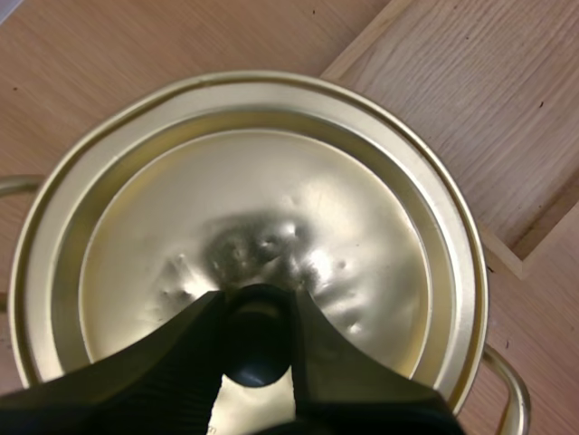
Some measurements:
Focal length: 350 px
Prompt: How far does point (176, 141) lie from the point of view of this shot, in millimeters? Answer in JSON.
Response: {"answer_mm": 124}

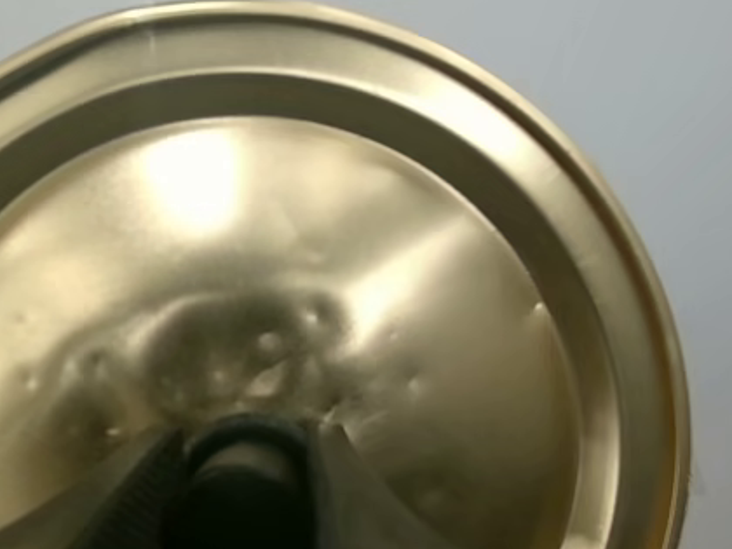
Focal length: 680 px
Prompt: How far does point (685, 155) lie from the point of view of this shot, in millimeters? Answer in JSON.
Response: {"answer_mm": 314}

